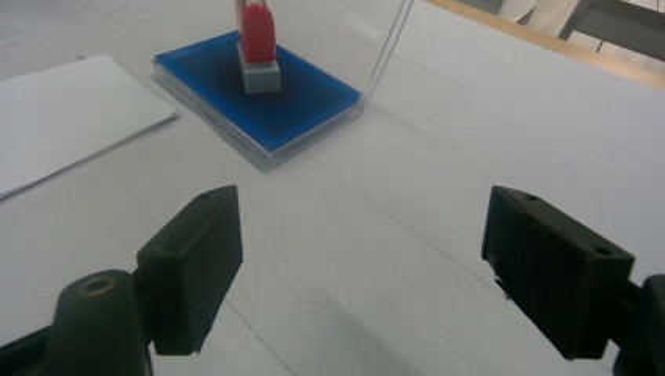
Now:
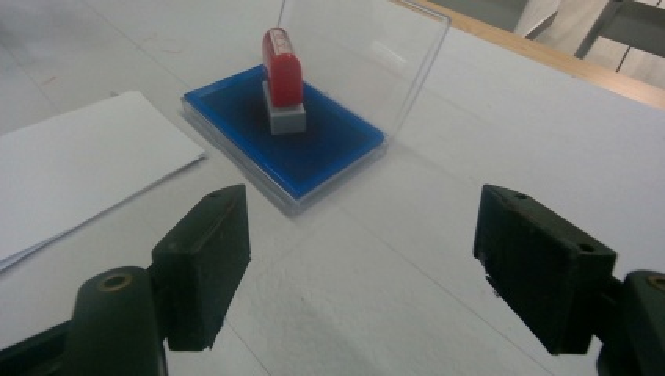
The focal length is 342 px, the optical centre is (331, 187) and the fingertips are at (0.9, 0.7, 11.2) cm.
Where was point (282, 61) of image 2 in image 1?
[254, 12]
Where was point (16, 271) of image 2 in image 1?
out of view
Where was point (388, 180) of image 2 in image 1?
[364, 138]
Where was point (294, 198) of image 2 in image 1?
[267, 151]
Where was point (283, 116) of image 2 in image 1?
[256, 73]
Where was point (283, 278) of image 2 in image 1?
[255, 227]
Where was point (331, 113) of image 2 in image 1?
[306, 74]
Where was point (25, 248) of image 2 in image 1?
out of view
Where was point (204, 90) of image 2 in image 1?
[177, 52]
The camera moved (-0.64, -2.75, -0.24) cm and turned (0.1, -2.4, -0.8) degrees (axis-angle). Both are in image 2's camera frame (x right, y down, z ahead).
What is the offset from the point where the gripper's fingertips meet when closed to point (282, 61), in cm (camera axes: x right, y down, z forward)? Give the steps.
Match in image 1: (254, 12)
Lens distortion: small
Corrected for the turn = (254, 12) rotated by (-0.1, 2.4, 0.8) degrees = (271, 13)
Parallax in y = 13 - 61 = -48 px
Pixels from centre = 13 - 187 = -174 px
Depth = (focal length × move down - pixels from centre × move ahead) / parallax = (342 × (-2.75) - (-174) × (-0.24)) / (-48) = (-940.5 - 41.76) / (-48) = -982.26 / (-48) = 20.5 cm
Right of the camera = (x - centre x) × depth / focal length = (282 - 331) × 20.5 / 342 = -2.9 cm
Down from the camera = (y - centre y) × depth / focal length = (61 - 187) × 20.5 / 342 = -7.6 cm
From the fingertips = (right, down, depth) - fingertips = (-2.9, -7.6, 20.5) - (0.9, 0.7, 11.2) = (-3.8, -8.3, 9.3) cm
Between the fingers? no
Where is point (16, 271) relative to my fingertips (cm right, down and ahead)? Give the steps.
Match in image 1: out of view, so can't triangulate
Depth ≈ 17.3 cm
Right of the camera ≈ -16.1 cm
Down from the camera ≈ 4.3 cm
From the fingertips = (right, down, depth) - fingertips = (-16.1, 4.3, 17.3) - (0.9, 0.7, 11.2) = (-17.0, 3.6, 6.1) cm
Between the fingers? no
